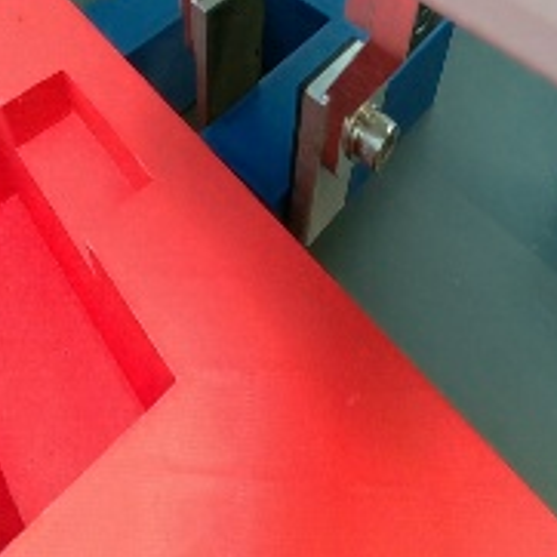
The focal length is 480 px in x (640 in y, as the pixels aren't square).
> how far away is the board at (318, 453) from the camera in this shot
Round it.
7 cm
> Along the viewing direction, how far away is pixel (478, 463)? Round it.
7 cm
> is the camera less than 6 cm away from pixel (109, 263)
no
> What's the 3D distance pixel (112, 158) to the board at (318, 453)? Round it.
7 cm
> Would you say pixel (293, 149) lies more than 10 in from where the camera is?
no
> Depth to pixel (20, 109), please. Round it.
11 cm
